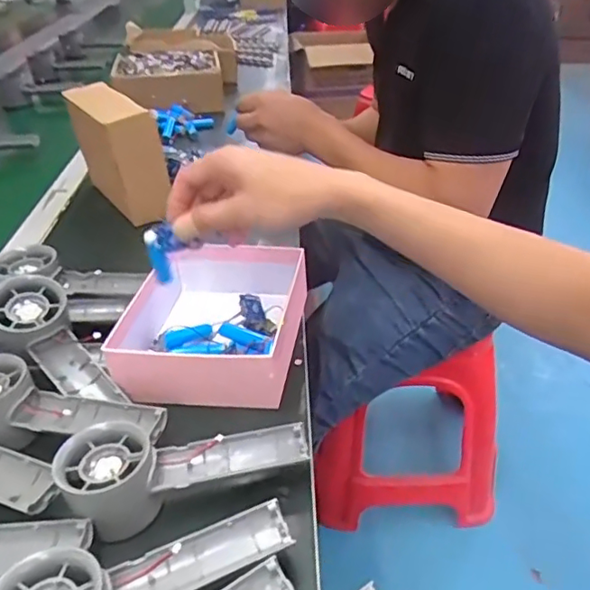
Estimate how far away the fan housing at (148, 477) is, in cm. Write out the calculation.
Endpoints: (83, 517), (300, 423)
Physical span ≈ 16.5 cm
Span in pixels = sqrt((300 - 83)^2 + (517 - 423)^2) = 236 px
Focal length ≈ 570 px
Distance = focal length * physical span / span in pixels = 570 * 16.5 / 236 = 39.9 cm
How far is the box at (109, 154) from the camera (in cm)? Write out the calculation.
Endpoints: (100, 82), (146, 224)
Physical span ≈ 19.2 cm
Span in pixels = sqrt((146 - 100)^2 + (224 - 82)^2) = 149 px
Distance = focal length * physical span / span in pixels = 570 * 19.2 / 149 = 73.4 cm
